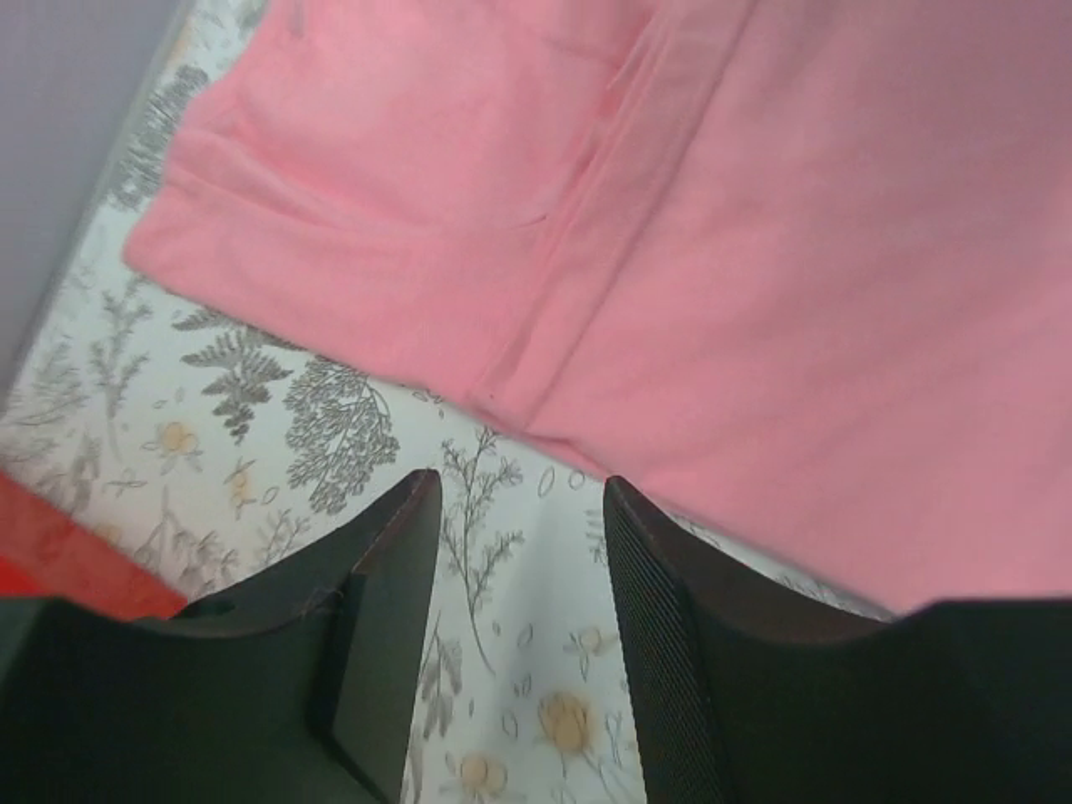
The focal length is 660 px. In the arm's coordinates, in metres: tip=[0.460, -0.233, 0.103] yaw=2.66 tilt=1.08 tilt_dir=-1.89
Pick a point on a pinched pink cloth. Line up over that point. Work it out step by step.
Pinched pink cloth: pixel (734, 252)
Where the gripper would land: (592, 502)
Offset right in the picture: about 0.053 m
Offset up in the picture: about 0.087 m
Picture right, in the arm's axes = (cos(yaw), sin(yaw)) = (cos(2.66), sin(2.66)) = (-0.886, 0.463)
Picture up, in the arm's axes = (-sin(yaw), cos(yaw)) = (-0.463, -0.886)
Move = offset right * picture right + offset up * picture up = 0.053 * (-0.886, 0.463) + 0.087 * (-0.463, -0.886) = (-0.087, -0.053) m
New position = tip + move = (0.460, -0.233) + (-0.087, -0.053) = (0.373, -0.286) m
Length of the move = sqrt((-0.087)^2 + (-0.053)^2) = 0.102 m
Lined up already (within 0.02 m)? 0.102 >= 0.02, so no
